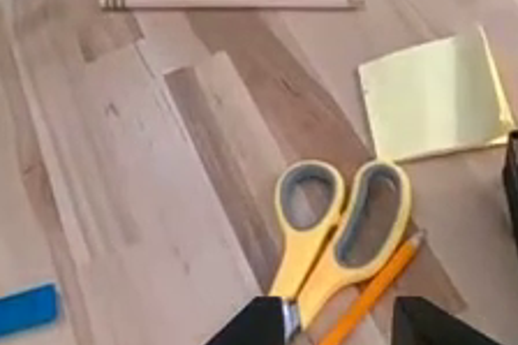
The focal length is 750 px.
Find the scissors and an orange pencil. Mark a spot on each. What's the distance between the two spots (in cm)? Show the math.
Scissors: at (327, 262), depth ~ 37.4 cm
Orange pencil: at (405, 253), depth ~ 37.6 cm
Gap across the image ~ 4.0 cm
Depth gap = 37.6 - 37.4 = 0.2 cm
Total distance = sqrt(gap across the image**2 + depth gap**2) = sqrt(4.0**2 + 0.2**2) = 4.0 cm
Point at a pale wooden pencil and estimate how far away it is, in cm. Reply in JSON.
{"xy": [167, 1], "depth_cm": 51.7}
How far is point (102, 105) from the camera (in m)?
0.47
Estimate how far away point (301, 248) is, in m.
0.38
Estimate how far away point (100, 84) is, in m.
0.48
